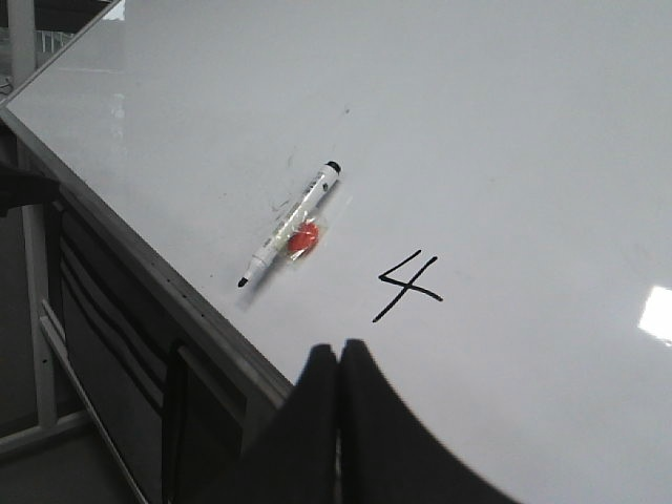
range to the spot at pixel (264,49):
611mm
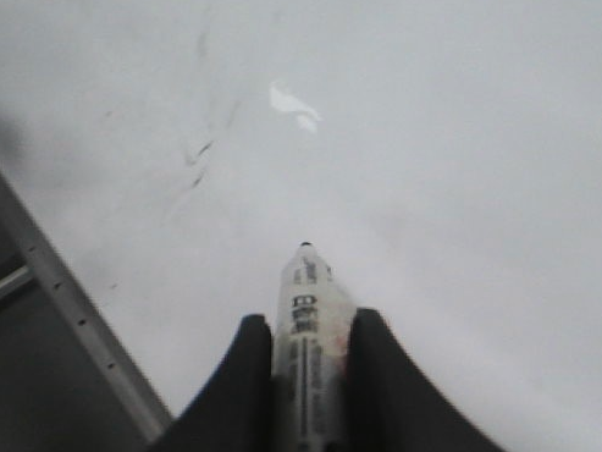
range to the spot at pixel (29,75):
375mm
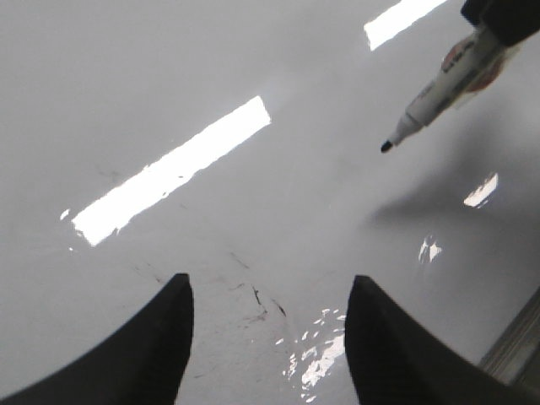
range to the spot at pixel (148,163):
247mm
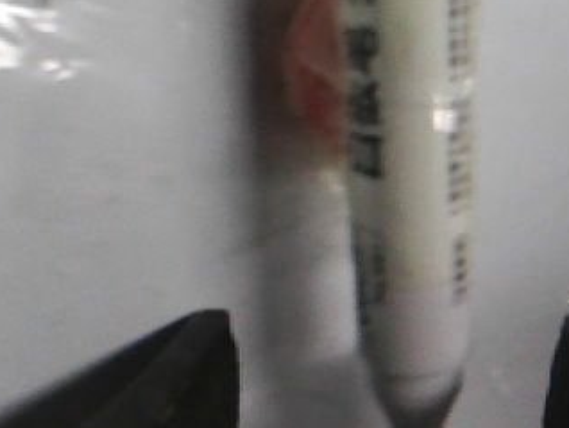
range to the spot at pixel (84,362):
115mm
